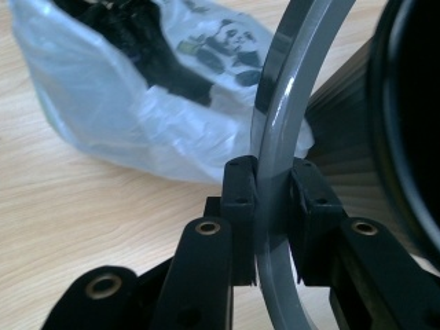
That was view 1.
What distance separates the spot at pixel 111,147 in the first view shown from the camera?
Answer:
11.6 in
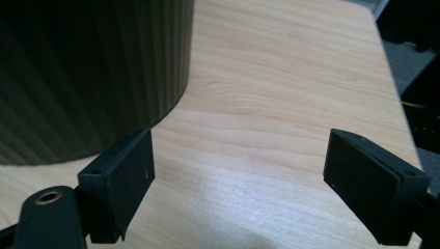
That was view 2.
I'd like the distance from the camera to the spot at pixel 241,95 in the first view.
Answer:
9.1 in
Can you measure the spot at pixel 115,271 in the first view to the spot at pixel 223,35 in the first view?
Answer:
9.1 in
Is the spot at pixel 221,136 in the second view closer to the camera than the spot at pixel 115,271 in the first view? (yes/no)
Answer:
no
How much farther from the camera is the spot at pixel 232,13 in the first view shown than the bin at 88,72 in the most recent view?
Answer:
7.1 in
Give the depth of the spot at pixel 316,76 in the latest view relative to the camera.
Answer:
9.1 in
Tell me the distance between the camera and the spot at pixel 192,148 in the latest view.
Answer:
6.3 in
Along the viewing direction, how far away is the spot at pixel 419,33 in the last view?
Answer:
63.9 in
